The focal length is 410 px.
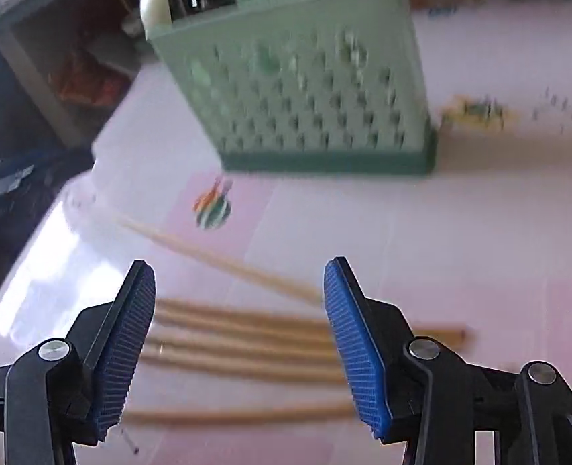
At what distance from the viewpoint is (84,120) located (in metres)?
0.949

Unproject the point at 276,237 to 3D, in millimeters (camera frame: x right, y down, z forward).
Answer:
(-7, 3, 300)

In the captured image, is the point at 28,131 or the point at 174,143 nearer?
the point at 174,143

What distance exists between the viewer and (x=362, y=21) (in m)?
0.195

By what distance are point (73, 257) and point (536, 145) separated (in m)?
0.417

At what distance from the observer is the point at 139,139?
1.537 feet

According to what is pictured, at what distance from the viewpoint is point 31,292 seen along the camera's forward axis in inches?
13.88

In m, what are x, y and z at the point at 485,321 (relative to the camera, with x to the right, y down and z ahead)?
(0.111, 0.052, 0.206)

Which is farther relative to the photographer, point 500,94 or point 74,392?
point 500,94

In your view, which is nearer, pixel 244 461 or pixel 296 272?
pixel 244 461

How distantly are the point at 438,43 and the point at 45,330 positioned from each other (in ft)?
1.556

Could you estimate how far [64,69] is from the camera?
885mm

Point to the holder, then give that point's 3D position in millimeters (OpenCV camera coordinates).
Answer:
[297,91], at (8, -90, 253)

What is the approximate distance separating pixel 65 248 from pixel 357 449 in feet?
1.101

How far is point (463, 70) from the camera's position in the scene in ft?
1.117

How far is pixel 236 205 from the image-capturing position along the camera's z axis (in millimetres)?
337

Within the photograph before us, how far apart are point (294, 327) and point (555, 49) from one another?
0.346 m

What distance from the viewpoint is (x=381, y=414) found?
7.4cm
